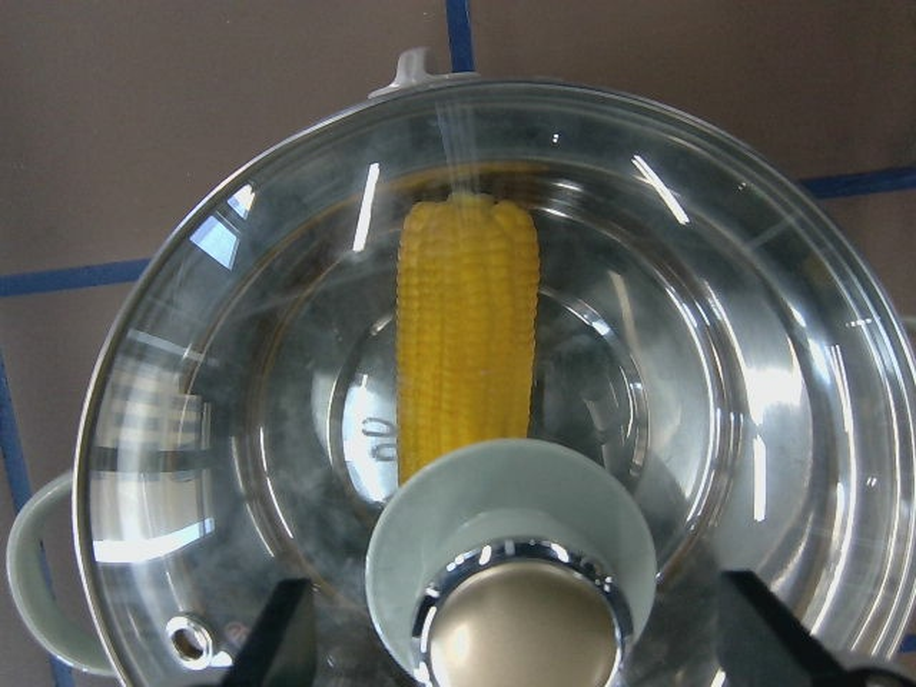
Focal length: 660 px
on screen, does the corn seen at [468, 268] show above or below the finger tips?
above
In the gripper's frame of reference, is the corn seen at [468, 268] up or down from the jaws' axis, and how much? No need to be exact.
up by 3 inches
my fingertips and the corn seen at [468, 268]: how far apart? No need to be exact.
4 inches
